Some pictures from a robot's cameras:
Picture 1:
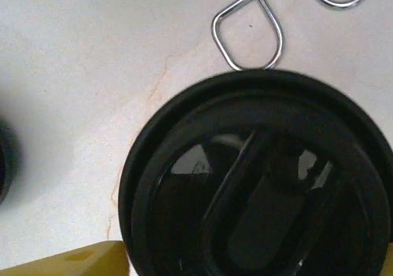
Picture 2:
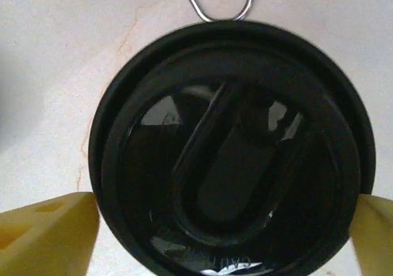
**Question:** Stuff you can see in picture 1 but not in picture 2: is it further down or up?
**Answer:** Up

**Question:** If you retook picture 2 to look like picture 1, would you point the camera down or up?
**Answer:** Up

